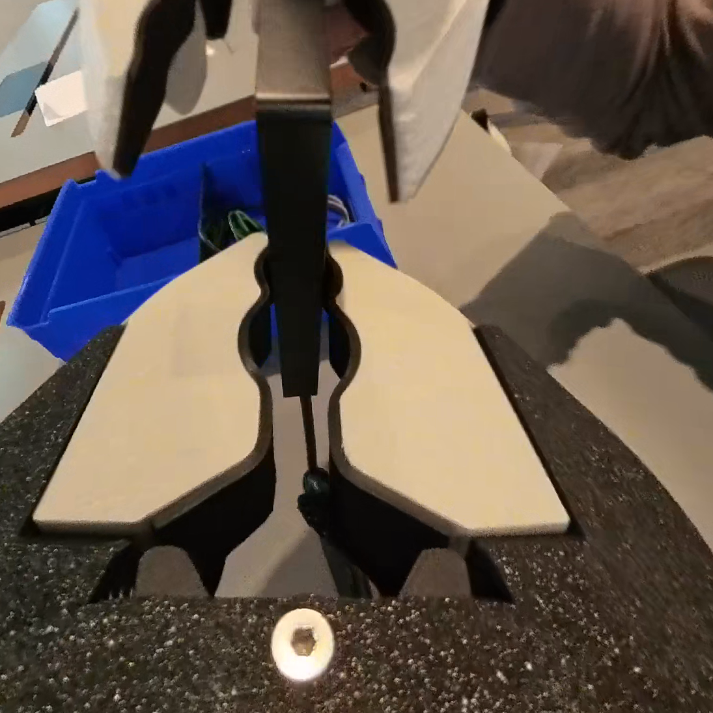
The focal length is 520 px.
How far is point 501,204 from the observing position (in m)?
0.499

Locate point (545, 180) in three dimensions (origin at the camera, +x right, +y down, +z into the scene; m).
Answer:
(0.569, -0.556, 1.616)

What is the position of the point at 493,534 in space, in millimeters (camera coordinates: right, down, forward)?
(15, 20, 68)

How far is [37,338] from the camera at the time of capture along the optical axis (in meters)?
0.380

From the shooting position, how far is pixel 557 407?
84 mm

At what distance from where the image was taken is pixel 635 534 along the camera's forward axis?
0.069 m

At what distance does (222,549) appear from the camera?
75 mm

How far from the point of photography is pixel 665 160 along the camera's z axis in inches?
61.48

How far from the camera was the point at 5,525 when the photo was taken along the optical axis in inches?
2.43

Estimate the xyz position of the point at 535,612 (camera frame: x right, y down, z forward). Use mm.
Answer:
(18, 25, 61)

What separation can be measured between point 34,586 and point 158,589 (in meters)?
0.014

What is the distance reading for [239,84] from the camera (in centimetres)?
64.0

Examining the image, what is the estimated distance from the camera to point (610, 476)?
7.5 cm
